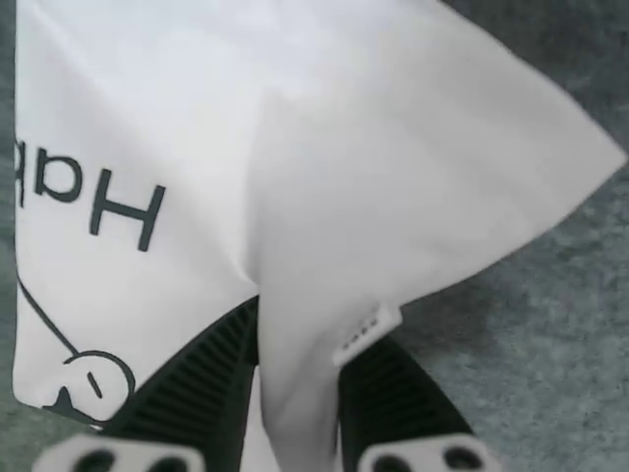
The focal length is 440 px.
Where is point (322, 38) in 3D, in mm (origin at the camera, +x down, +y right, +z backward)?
(-53, 0, -119)

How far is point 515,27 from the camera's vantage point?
0.13m

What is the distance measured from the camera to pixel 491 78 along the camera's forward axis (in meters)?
0.12

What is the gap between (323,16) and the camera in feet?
0.39

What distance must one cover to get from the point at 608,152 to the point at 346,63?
89mm

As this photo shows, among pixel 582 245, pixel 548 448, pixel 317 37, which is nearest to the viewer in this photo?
pixel 317 37

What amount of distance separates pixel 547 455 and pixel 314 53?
0.19m

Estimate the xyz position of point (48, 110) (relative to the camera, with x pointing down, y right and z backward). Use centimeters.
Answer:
(-3.6, -7.8, -12.6)

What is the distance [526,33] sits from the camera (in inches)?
5.06

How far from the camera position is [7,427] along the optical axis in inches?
7.08

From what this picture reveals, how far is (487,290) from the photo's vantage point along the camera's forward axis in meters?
0.16

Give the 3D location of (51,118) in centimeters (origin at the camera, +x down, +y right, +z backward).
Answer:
(-3.4, -7.7, -12.6)

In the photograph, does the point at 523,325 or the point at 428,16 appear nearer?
the point at 428,16

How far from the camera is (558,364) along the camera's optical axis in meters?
0.17

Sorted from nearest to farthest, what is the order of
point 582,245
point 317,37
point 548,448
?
point 317,37 < point 582,245 < point 548,448

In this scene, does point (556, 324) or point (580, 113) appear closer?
point (580, 113)

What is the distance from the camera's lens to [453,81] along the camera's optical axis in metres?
0.12

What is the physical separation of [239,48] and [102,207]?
61 mm

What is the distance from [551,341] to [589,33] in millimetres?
108

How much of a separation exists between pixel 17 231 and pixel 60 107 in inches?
1.80

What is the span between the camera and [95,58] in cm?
12.0

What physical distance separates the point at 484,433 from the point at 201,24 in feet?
0.60

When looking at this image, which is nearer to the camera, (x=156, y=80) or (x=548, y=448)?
(x=156, y=80)
